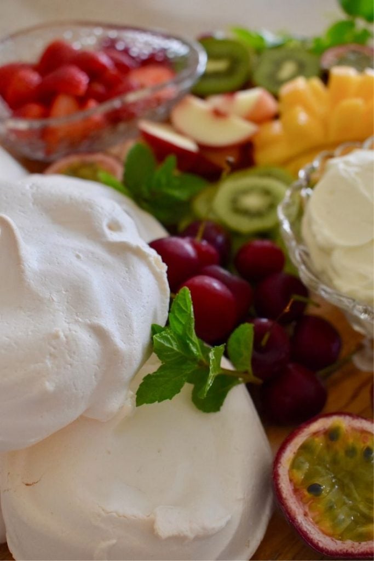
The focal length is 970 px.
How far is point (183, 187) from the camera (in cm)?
55.5
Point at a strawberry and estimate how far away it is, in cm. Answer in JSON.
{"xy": [64, 82], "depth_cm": 59.4}
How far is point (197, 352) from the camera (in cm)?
42.4
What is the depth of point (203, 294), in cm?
45.9
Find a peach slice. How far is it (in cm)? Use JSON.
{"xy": [209, 123], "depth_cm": 60.8}
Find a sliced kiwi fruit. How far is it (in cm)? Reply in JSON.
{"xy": [248, 202], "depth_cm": 55.7}
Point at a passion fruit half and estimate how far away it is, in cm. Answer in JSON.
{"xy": [87, 166], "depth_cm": 58.4}
